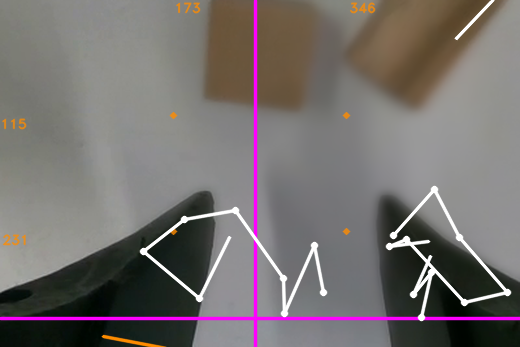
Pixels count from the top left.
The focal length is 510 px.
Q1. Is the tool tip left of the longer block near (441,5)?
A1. Yes.

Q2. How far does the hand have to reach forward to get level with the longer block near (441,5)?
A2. About 5.2 centimetres.

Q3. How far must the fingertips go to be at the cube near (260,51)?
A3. About 4.5 centimetres.

